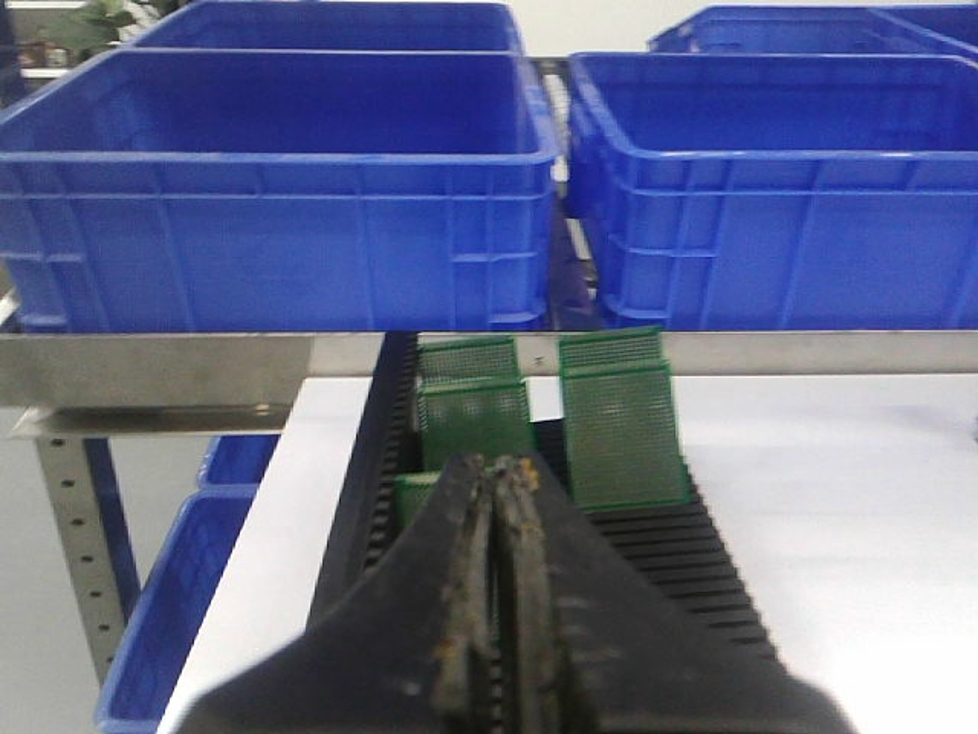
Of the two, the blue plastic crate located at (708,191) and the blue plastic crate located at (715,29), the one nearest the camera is the blue plastic crate located at (708,191).
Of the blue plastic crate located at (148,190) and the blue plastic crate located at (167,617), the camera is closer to the blue plastic crate located at (148,190).
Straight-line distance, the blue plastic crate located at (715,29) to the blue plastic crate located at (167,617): 1.63 m.
